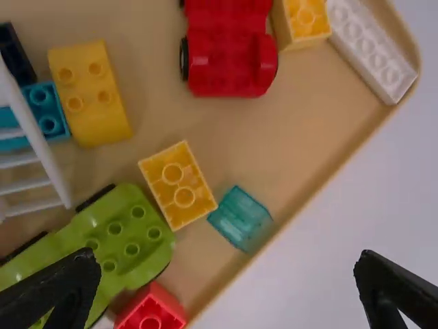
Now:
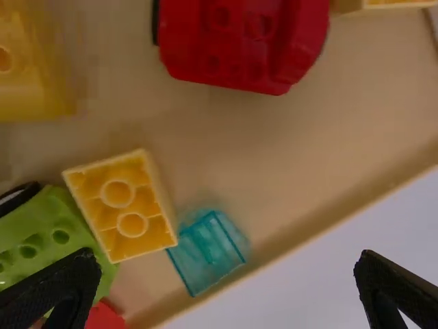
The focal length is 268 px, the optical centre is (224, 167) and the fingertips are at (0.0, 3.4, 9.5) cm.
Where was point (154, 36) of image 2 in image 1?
[184, 74]
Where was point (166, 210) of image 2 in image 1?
[206, 182]
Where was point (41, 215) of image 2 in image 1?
[122, 197]
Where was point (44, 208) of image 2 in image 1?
[124, 192]
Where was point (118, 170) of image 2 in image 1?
[172, 156]
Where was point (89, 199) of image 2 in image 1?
[155, 180]
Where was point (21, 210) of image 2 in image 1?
[107, 195]
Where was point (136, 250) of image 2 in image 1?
[190, 217]
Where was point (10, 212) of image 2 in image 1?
[102, 198]
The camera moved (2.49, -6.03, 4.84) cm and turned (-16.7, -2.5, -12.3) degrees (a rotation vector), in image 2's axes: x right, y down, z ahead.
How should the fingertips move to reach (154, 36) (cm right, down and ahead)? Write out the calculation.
In image 1: (184, 74)
Lens distortion: small
With the camera's turn undone = (184, 74) rotated by (16.7, 2.5, 12.3) degrees = (224, -32)
Disparity in x = 224 - 154 = 70 px
Pixels from centre = 224 - 224 = 0 px
Depth = (focal length * move right - pixels from centre * move ahead) / disparity = (268 * 2.49 - 0 * 4.84) / 70 = (667.32 - 0) / 70 = 667.32 / 70 = 9.5 cm
Right of the camera = (x - centre x) * depth / focal length = (154 - 224) * 9.5 / 268 = -2.5 cm
Down from the camera = (y - centre y) * depth / focal length = (36 - 167) * 9.5 / 268 = -4.6 cm
From the fingertips = (right, down, depth) - fingertips = (-2.5, -4.6, 9.5) - (0.0, 3.4, 9.5) = (-2.5, -8.0, 0.0) cm
If I closed now, would that point be between the fingertips? no
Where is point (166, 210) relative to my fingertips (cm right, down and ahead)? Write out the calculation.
In image 1: (206, 182)
Lens distortion: small
With the camera's turn undone = (206, 182) rotated by (16.7, 2.5, 12.3) degrees = (223, 100)
Disparity in y = 100 - 210 = -110 px
Pixels from centre = 100 - 167 = -67 px
Depth = (focal length * move down - pixels from centre * move ahead) / disparity = (268 * (-6.03) - (-67) * 4.84) / (-110) = (-1616.04 - (-324.28)) / (-110) = -1291.76 / (-110) = 11.7 cm
Right of the camera = (x - centre x) * depth / focal length = (166 - 224) * 11.7 / 268 = -2.5 cm
Down from the camera = (y - centre y) * depth / focal length = (210 - 167) * 11.7 / 268 = 1.9 cm
From the fingertips = (right, down, depth) - fingertips = (-2.5, 1.9, 11.7) - (0.0, 3.4, 9.5) = (-2.5, -1.5, 2.2) cm
If I closed now, would that point be between the fingertips? no
